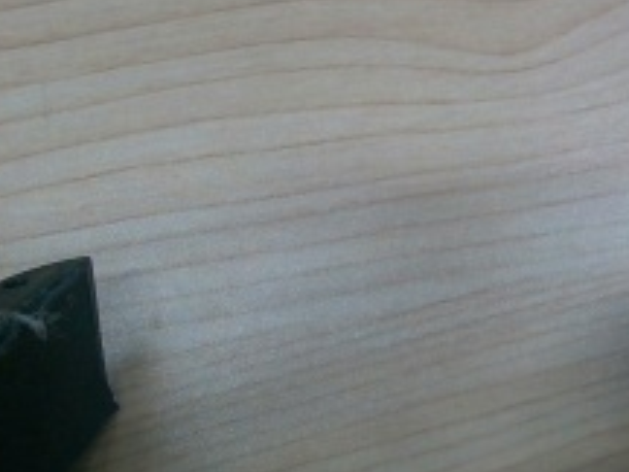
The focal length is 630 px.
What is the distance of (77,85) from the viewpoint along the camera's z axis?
127 mm

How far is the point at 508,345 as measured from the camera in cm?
9.9

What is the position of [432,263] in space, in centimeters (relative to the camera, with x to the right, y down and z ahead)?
(2.0, 0.5, 10.6)

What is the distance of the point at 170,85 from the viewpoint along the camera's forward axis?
0.413 feet

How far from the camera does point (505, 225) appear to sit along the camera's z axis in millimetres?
109

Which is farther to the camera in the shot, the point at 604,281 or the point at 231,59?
the point at 231,59

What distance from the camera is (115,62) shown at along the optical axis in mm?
129

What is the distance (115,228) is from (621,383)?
3.45 inches

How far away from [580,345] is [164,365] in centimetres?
6.6

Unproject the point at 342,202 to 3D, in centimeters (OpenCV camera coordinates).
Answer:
(0.5, -0.6, 11.2)

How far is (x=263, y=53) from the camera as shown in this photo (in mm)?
129

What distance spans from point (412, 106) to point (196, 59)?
1.73 inches

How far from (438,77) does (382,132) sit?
0.018m

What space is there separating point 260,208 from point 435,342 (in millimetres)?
38

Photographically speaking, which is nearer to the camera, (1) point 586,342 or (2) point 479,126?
(1) point 586,342

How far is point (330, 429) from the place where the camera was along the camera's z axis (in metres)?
0.094

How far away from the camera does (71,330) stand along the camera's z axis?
79 millimetres

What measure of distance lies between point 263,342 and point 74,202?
43 millimetres

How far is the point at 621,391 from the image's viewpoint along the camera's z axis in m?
0.095

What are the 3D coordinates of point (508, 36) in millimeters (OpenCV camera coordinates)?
(40, -41, 130)

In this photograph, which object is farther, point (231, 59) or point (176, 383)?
point (231, 59)
